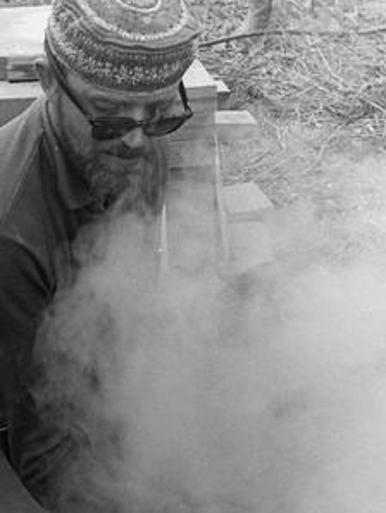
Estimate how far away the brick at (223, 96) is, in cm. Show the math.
Edge pixels: (221, 79), (222, 108)
Physical span ≈ 11.7 cm
Span in pixels = sqrt((222 - 221)^2 + (108 - 79)^2) = 29 px
Focal length ≈ 1210 px
Depth = focal length * physical span / span in pixels = 1210 * 11.7 / 29 = 488.2 cm
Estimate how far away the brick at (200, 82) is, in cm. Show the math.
Edge pixels: (197, 58), (197, 101)
Physical span ≈ 14.8 cm
Span in pixels = 101 - 58 = 43 px
Depth = focal length * physical span / span in pixels = 1210 * 14.8 / 43 = 416.5 cm
